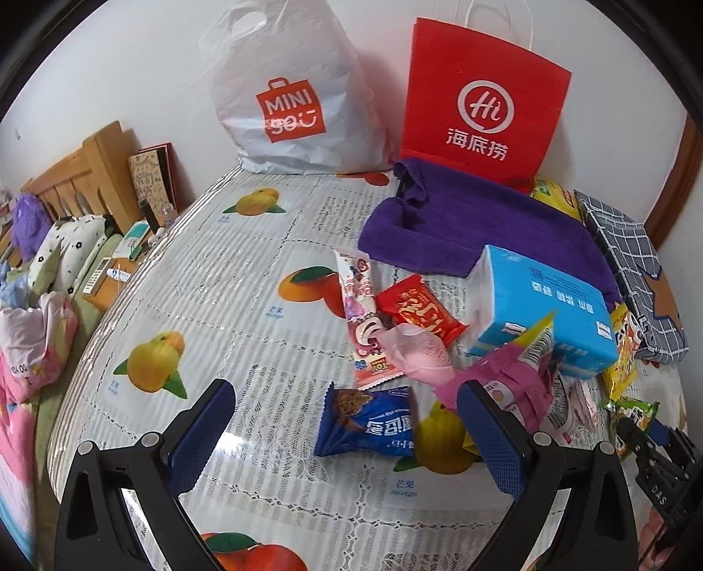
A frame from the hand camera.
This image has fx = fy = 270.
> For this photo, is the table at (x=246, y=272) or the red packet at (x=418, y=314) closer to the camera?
the red packet
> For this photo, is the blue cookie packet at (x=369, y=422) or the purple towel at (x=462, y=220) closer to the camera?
the blue cookie packet
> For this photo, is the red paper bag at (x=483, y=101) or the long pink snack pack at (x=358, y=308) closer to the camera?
the long pink snack pack
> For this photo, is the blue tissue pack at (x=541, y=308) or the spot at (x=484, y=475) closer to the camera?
the spot at (x=484, y=475)
